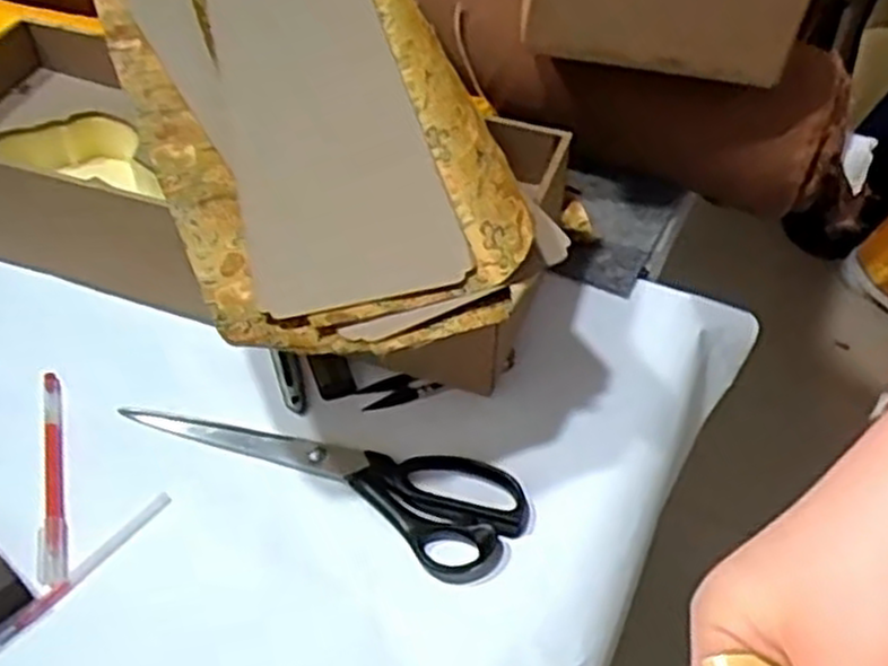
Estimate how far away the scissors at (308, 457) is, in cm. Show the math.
Edge pixels: (128, 408), (468, 583)
True span across the line of sight ≈ 22.6 cm
Span in the image = √((468 − 128)² + (583 − 408)²) = 382 px
Focal length ≈ 900 px
Distance = focal length × true span ÷ span in the image = 900 × 22.6 ÷ 382 = 53.2 cm
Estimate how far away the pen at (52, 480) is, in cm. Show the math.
Edge pixels: (54, 373), (52, 587)
True span across the line of sight ≈ 12.4 cm
Span in the image = √((54 − 52)² + (587 − 373)²) = 214 px
Distance = focal length × true span ÷ span in the image = 900 × 12.4 ÷ 214 = 52.1 cm
